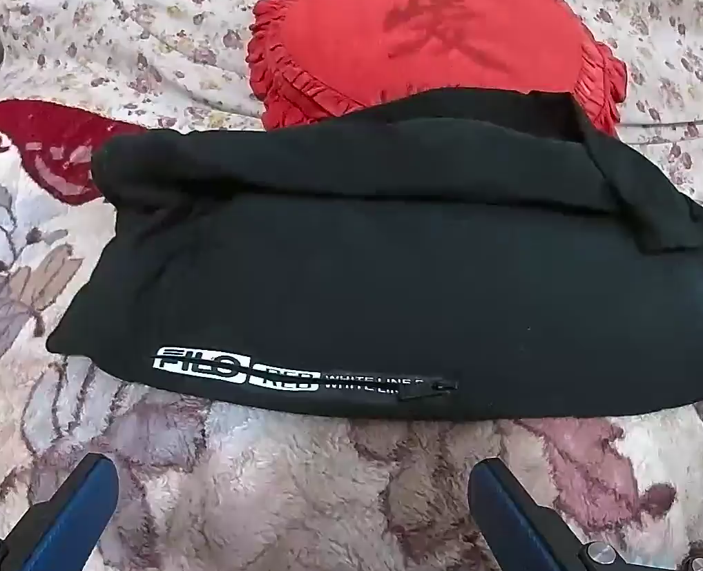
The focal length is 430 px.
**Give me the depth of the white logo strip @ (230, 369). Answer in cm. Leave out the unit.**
18.2

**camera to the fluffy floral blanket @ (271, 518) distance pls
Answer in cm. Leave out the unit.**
15.3

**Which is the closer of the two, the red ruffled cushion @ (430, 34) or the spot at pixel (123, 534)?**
spot at pixel (123, 534)

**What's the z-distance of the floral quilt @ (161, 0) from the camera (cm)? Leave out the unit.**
48.9

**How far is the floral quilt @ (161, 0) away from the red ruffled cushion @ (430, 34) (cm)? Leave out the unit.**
41.6

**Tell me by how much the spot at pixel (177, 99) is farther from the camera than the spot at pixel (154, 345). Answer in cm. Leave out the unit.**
30.2

